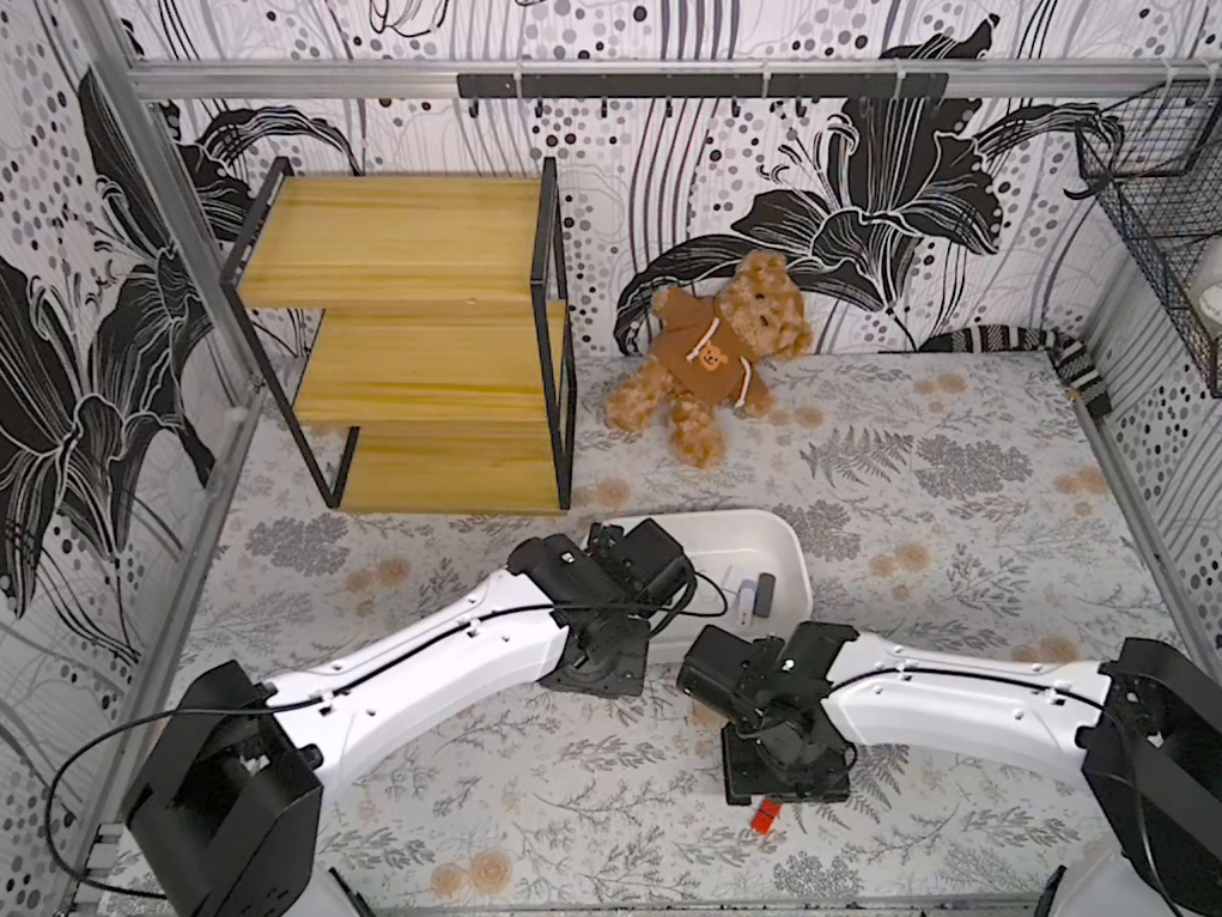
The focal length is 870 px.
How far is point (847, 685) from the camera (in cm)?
58.9
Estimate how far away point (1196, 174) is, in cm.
99.7
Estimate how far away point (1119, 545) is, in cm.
104.4
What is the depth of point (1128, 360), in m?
1.19
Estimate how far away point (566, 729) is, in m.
0.90
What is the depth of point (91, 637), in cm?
91.4
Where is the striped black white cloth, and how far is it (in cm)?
(1072, 357), 123.3 cm
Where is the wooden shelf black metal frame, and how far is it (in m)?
(421, 354), 1.015 m
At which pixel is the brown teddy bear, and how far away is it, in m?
(711, 351), 1.120 m
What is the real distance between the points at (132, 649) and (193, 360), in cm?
36.9
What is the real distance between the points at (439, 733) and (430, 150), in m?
0.66
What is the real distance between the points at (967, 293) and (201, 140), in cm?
98.9
